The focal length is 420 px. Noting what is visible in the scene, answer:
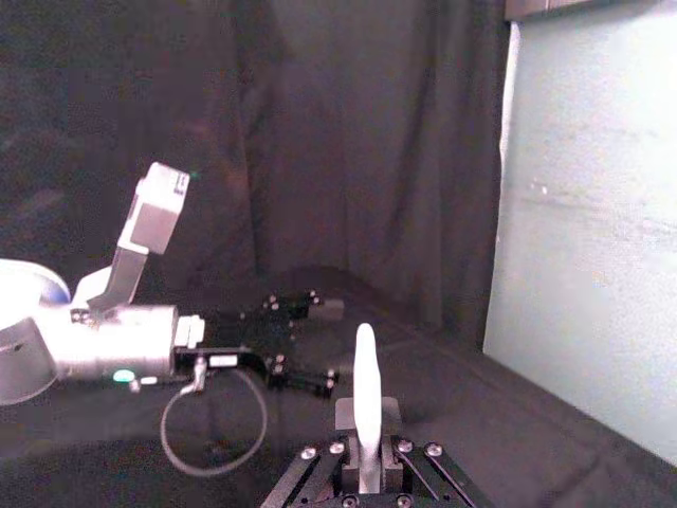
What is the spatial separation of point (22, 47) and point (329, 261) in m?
0.619

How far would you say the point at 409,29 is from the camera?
770mm

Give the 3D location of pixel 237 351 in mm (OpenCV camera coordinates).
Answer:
(-83, 81, 346)

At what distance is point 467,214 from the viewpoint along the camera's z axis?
86.1cm

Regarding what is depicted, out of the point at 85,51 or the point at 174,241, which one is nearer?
the point at 85,51

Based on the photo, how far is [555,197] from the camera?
2.517ft

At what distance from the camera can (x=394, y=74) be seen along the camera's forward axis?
2.595 feet

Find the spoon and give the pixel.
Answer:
(365,381)

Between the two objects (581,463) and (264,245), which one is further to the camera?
(264,245)

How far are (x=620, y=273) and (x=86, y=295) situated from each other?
0.760 meters

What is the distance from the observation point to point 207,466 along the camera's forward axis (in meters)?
0.373

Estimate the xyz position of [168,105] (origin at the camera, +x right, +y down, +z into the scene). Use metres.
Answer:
(-0.282, -0.249, 0.690)

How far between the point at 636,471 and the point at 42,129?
86.3 centimetres

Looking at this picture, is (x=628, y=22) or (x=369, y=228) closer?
(x=628, y=22)

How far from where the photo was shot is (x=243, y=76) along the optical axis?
719mm

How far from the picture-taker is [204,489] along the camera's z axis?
13.77 inches

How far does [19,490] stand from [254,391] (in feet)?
0.718

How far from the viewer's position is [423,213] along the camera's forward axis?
882 millimetres
